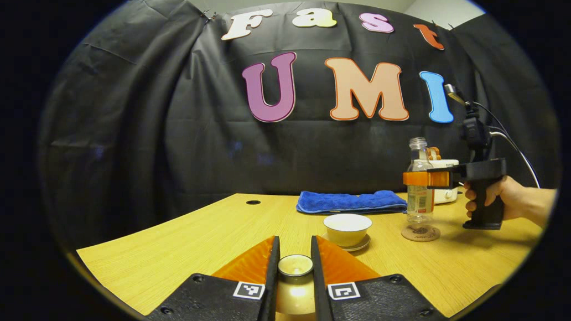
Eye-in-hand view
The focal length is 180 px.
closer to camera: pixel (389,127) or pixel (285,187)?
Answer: pixel (389,127)
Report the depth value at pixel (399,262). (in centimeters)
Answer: roughly 18.7 cm
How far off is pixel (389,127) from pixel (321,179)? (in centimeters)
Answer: roughly 36.5 cm
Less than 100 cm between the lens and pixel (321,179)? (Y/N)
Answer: Y
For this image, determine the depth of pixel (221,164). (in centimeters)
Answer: roughly 73.0 cm
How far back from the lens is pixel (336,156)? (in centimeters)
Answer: roughly 65.7 cm
